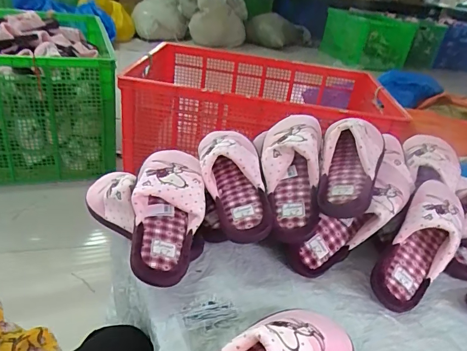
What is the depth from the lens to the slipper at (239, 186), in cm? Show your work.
Edge pixels: (222, 131), (248, 243)
Actual size across the view ≈ 18.4 cm
Apparent size = √((248 − 222)² + (243 − 131)²) = 115 px
Focal length ≈ 380 px
Distance from the camera = focal length × actual size / apparent size = 380 × 18.4 / 115 = 60.8 cm
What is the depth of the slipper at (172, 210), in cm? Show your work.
Edge pixels: (169, 150), (166, 287)
Actual size across the view ≈ 19.7 cm
Apparent size = √((169 − 166)² + (287 − 150)²) = 137 px
Distance from the camera = focal length × actual size / apparent size = 380 × 19.7 / 137 = 54.6 cm
